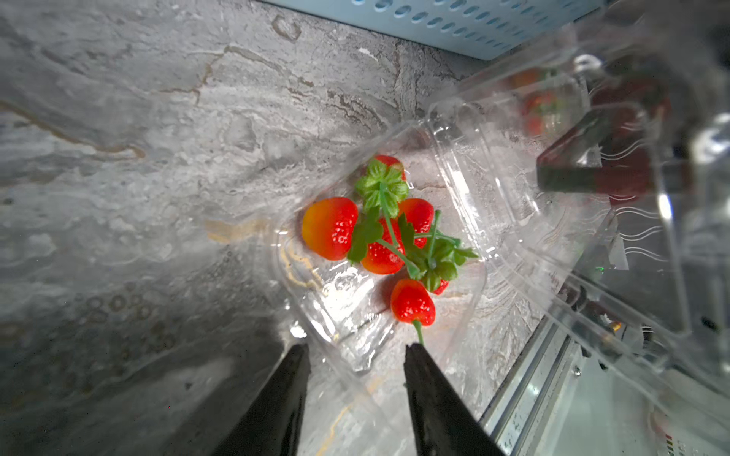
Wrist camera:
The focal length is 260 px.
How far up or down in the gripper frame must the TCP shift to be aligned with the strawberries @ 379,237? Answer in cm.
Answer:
Up: 3.0 cm.
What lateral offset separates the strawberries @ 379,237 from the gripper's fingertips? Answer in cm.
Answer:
Right: 0.8 cm.
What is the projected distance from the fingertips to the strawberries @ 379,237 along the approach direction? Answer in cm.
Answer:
About 3.7 cm.
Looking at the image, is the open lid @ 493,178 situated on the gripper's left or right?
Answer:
Right.
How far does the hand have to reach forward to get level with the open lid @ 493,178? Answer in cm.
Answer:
About 15.9 cm.
